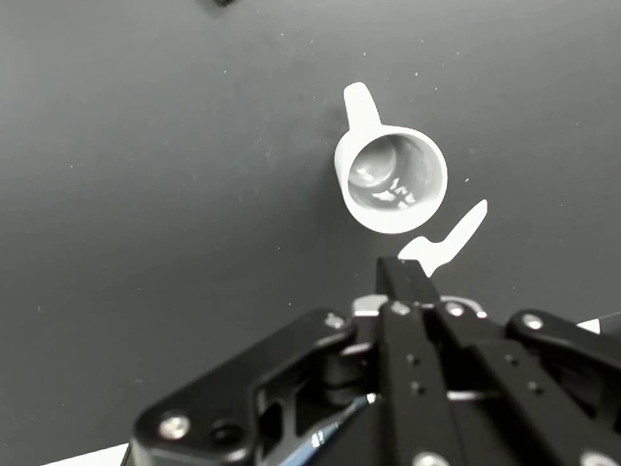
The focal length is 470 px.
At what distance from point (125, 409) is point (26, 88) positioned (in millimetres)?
374

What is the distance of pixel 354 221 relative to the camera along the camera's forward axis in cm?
52.2

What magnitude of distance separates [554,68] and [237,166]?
1.118 feet

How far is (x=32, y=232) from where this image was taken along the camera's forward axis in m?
0.502

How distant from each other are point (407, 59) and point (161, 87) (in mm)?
244

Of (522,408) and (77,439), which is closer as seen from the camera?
(522,408)

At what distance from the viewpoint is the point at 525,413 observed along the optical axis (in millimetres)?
81

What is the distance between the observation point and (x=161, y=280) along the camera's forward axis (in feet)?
1.734

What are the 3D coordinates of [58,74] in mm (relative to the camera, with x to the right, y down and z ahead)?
(-240, -151, 456)

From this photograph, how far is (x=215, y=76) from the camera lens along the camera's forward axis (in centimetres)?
46.6

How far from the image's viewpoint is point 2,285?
51.8cm

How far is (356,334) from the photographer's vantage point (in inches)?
4.86

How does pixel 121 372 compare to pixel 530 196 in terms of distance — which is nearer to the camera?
pixel 530 196

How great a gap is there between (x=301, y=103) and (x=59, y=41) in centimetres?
23.3

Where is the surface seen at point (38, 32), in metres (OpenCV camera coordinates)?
(-0.251, -0.185, 0.444)

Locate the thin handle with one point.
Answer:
[465, 229]

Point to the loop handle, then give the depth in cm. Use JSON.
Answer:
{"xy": [363, 107], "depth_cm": 38.7}

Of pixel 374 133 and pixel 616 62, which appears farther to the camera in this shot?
pixel 616 62

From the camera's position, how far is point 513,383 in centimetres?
9.0
